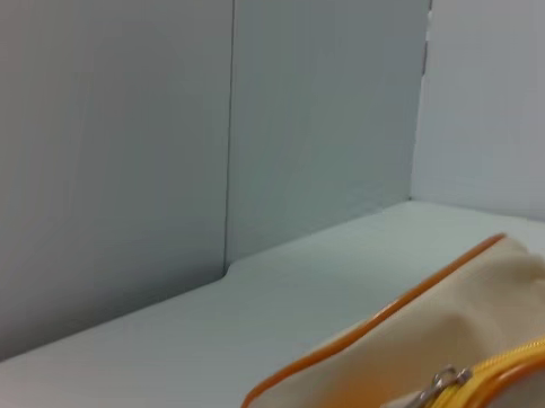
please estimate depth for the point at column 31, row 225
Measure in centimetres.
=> Roughly 45.2 centimetres from the viewpoint.
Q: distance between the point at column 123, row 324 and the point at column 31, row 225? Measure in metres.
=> 0.098 metres
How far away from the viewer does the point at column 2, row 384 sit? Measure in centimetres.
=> The camera is 39.6 centimetres from the point at column 2, row 384.
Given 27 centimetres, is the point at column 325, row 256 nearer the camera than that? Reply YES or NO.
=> NO
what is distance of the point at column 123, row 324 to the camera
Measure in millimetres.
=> About 490 millimetres.
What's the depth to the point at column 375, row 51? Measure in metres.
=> The depth is 0.805 metres.
